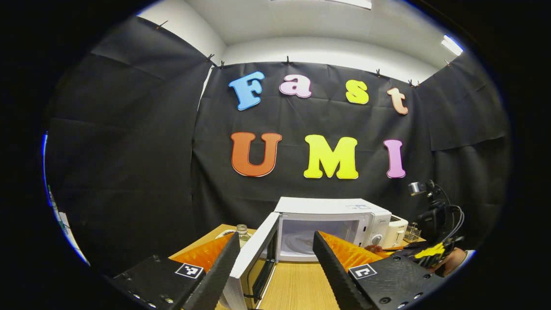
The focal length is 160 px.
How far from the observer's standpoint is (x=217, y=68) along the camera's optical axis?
1089mm

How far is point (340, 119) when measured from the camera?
940mm

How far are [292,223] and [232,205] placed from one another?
51.3 cm

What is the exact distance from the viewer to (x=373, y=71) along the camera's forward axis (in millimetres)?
1007

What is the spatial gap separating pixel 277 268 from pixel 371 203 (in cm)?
46.1

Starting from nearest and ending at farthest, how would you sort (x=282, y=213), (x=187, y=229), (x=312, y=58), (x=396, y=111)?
(x=282, y=213) → (x=187, y=229) → (x=396, y=111) → (x=312, y=58)

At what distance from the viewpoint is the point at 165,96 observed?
28.90 inches

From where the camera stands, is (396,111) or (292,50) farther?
(292,50)

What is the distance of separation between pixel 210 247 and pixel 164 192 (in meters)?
0.89

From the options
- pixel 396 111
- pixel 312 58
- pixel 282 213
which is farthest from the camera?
pixel 312 58

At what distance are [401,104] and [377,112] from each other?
302mm

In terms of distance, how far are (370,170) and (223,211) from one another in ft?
3.19

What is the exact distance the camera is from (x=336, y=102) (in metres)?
0.97

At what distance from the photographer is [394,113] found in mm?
892

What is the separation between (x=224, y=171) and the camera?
36.37 inches

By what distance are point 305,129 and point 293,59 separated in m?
0.78

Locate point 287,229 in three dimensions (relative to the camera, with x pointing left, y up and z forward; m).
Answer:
(-0.042, -0.306, 0.503)

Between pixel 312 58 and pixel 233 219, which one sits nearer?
pixel 233 219

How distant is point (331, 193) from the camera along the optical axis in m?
0.85

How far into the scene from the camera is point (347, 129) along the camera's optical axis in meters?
0.92

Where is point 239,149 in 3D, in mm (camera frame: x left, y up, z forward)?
(220, 39, 946)

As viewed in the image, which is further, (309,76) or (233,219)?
(309,76)

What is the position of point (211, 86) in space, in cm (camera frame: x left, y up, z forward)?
(51.3, 62.8, 105.6)
